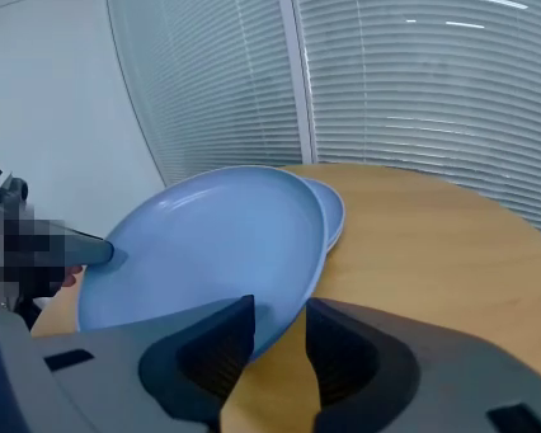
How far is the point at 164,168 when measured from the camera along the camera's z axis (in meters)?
1.206

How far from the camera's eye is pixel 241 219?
0.613 ft

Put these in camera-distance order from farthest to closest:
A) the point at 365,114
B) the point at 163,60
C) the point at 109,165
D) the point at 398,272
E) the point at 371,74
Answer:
the point at 109,165
the point at 163,60
the point at 365,114
the point at 371,74
the point at 398,272

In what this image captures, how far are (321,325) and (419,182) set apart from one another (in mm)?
466

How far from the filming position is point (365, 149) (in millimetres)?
509

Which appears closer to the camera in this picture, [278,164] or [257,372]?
[257,372]

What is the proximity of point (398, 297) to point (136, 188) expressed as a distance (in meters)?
1.493

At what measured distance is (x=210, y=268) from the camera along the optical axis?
0.538ft

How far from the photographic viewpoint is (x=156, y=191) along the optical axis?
1299 millimetres

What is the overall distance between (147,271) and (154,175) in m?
1.341

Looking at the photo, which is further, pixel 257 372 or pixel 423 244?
pixel 423 244

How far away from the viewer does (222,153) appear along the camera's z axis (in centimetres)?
82.4

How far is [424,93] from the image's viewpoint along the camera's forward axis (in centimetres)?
33.8

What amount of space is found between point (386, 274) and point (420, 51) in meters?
0.509

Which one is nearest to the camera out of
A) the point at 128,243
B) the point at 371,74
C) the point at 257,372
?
the point at 257,372

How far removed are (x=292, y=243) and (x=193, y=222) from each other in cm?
11.7

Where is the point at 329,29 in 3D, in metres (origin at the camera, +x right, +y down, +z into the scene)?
(0.152, -0.486, 0.358)

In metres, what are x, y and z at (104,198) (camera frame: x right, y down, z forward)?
(-1.088, -0.097, 1.038)

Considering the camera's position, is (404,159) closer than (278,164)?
Yes

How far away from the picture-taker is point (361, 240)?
0.945 ft

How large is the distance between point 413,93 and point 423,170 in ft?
0.706

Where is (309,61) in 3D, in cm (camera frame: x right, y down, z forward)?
(10.8, -43.6, 43.8)

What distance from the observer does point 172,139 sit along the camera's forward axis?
3.191 ft
